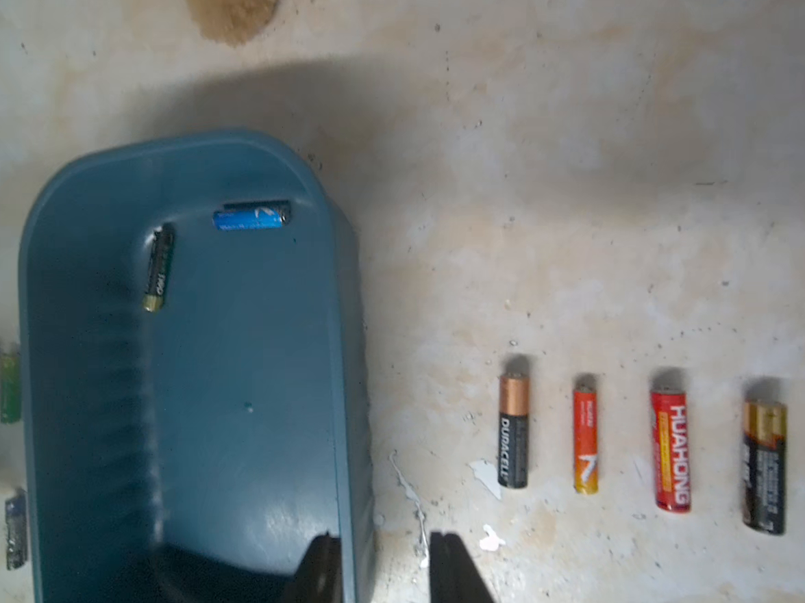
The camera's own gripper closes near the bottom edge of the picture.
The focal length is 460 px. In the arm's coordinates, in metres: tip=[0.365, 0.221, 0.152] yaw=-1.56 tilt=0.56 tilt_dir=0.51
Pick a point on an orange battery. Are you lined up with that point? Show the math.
Orange battery: at (586, 391)
Going straight down, the gripper lands at: (456, 419)
Offset right in the image ≈ 0.057 m
Offset up in the image ≈ 0.017 m
Image right, in the arm's axes = (cos(yaw), sin(yaw)) = (cos(-1.56), sin(-1.56)) = (0.011, -1.000)
Image up, in the arm's axes = (-sin(yaw), cos(yaw)) = (1.000, 0.011)
Move = offset right * image right + offset up * image up = 0.057 * (0.011, -1.000) + 0.017 * (1.000, 0.011) = (0.018, -0.057) m
Goal = tip + move = (0.365, 0.221) + (0.018, -0.057) = (0.383, 0.164) m
Distance to move = sqrt(0.018^2 + (-0.057)^2) = 0.060 m
Lined up (within 0.02 m)? 0.060 >= 0.02, so no
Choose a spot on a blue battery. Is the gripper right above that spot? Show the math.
Blue battery: at (243, 215)
Going straight down, the gripper lands at: (456, 419)
Offset right in the image ≈ -0.110 m
Offset up in the image ≈ 0.097 m
Image right, in the arm's axes = (cos(yaw), sin(yaw)) = (cos(-1.56), sin(-1.56)) = (0.011, -1.000)
Image up, in the arm's axes = (-sin(yaw), cos(yaw)) = (1.000, 0.011)
Move = offset right * image right + offset up * image up = -0.110 * (0.011, -1.000) + 0.097 * (1.000, 0.011) = (0.096, 0.111) m
Goal = tip + move = (0.365, 0.221) + (0.096, 0.111) = (0.461, 0.332) m
Distance to move = sqrt(0.096^2 + 0.111^2) = 0.147 m
Lined up (within 0.02 m)? 0.147 >= 0.02, so no
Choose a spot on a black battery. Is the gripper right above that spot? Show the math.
Black battery: at (764, 415)
Going straight down, the gripper lands at: (456, 419)
Offset right in the image ≈ 0.123 m
Offset up in the image ≈ 0.012 m
Image right, in the arm's axes = (cos(yaw), sin(yaw)) = (cos(-1.56), sin(-1.56)) = (0.011, -1.000)
Image up, in the arm's axes = (-sin(yaw), cos(yaw)) = (1.000, 0.011)
Move = offset right * image right + offset up * image up = 0.123 * (0.011, -1.000) + 0.012 * (1.000, 0.011) = (0.013, -0.123) m
Goal = tip + move = (0.365, 0.221) + (0.013, -0.123) = (0.378, 0.098) m
Distance to move = sqrt(0.013^2 + (-0.123)^2) = 0.124 m
Lined up (within 0.02 m)? 0.124 >= 0.02, so no
